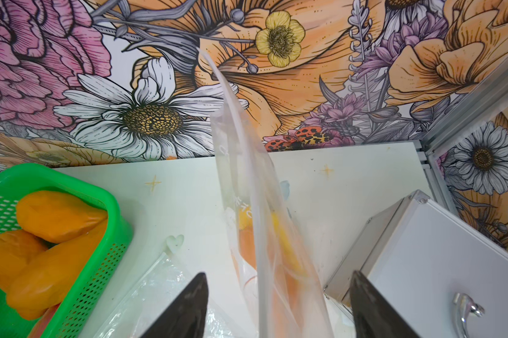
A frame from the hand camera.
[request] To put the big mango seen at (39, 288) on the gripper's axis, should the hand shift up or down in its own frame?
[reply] down
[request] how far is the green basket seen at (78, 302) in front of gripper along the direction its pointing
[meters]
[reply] 0.12 meters
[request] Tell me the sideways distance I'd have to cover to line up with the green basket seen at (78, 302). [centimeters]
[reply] left 29 centimeters
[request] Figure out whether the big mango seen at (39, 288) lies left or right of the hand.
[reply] left
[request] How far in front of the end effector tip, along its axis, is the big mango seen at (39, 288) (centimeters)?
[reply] 12 centimeters
